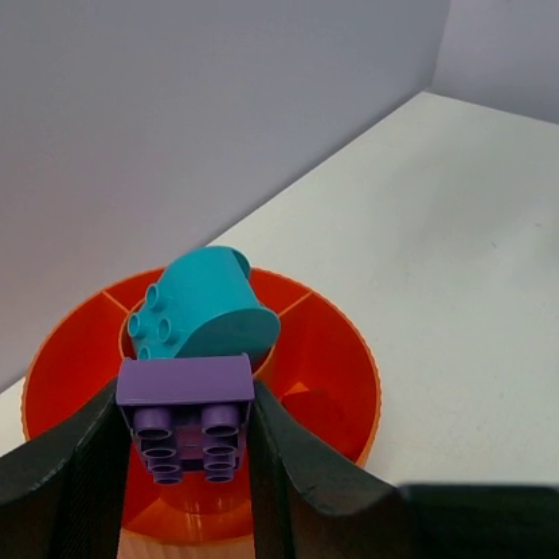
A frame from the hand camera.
[request] Scanning this image right to left, as in Arabic, would you reach the purple lego at 187,406 before or after the centre?
[reply] after
[request] Which side edge of the image, left or right, would the orange tub at 187,547 reach first if pushed sideways along the shortest route out?
[reply] left
